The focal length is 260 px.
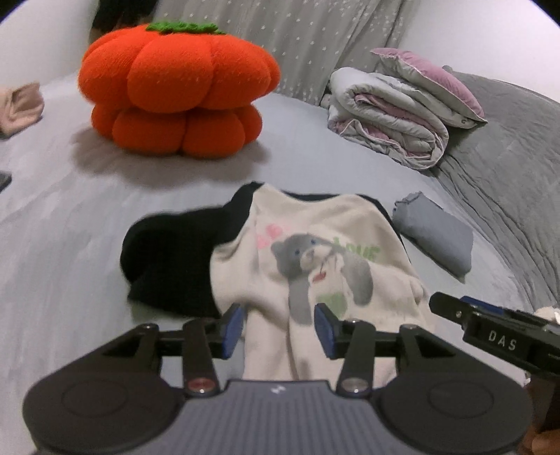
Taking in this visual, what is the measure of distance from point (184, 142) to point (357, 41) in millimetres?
2188

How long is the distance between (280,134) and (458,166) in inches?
29.60

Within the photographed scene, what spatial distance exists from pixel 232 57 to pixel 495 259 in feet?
2.507

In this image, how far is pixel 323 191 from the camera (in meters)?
0.484

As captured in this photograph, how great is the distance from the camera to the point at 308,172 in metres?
0.530

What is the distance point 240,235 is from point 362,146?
32.49 inches

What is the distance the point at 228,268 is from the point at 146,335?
13.8 centimetres

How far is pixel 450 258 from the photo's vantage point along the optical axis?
1.374 feet

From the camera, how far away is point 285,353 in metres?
0.217

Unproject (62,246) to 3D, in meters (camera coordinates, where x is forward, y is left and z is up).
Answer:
(0.215, 0.230, 0.002)

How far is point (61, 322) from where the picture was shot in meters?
0.163

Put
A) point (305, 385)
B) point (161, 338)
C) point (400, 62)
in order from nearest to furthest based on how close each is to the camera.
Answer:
1. point (305, 385)
2. point (161, 338)
3. point (400, 62)

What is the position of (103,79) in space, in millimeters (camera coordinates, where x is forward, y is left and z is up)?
(249, 238, 232)

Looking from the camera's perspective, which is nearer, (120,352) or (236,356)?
(120,352)

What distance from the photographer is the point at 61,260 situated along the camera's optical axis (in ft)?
0.666

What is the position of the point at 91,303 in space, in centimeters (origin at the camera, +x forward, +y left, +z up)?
(18.9, 16.5, -4.9)

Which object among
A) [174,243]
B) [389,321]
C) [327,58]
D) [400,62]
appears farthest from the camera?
[327,58]

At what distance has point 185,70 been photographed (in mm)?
273

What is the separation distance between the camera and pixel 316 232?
32.8 centimetres

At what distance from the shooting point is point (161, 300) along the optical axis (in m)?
0.203

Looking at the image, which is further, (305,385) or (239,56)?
(239,56)

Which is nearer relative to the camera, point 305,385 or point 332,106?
point 305,385

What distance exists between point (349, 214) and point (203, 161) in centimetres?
26.1
